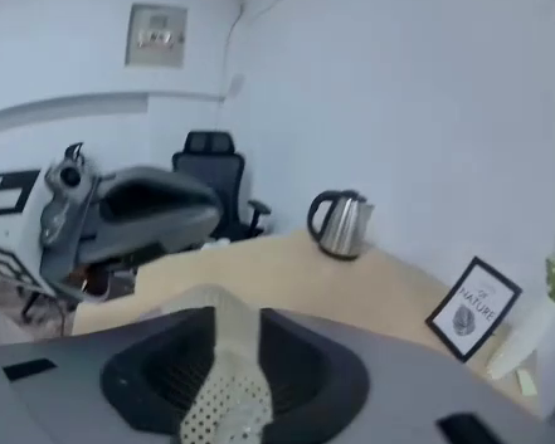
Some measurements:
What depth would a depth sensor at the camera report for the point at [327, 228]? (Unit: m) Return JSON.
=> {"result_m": 0.66}
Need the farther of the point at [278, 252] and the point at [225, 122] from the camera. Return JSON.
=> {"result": "point at [225, 122]"}
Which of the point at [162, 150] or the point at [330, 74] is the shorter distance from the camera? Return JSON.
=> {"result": "point at [330, 74]"}
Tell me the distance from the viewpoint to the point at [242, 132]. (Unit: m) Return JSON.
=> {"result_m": 1.31}
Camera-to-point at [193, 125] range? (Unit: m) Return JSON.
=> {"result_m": 1.34}
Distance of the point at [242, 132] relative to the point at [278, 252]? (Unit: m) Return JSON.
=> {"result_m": 1.05}
